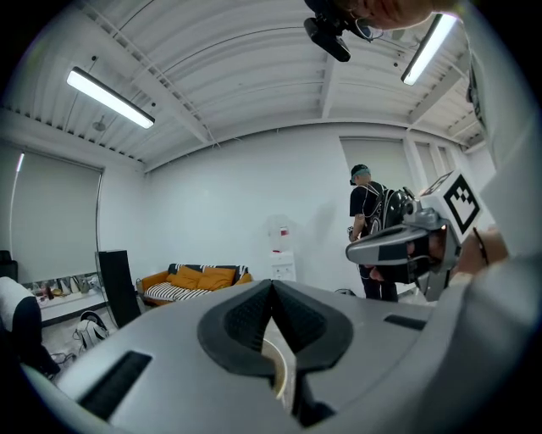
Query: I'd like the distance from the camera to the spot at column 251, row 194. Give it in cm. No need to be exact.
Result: 196 cm
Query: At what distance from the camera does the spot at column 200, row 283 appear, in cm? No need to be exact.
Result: 168 cm
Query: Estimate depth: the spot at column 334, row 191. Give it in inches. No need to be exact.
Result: 69 in
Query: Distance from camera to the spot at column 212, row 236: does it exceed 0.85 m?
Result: yep
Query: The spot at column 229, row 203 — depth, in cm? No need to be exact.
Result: 201 cm
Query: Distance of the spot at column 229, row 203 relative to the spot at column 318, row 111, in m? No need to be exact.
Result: 2.11 m
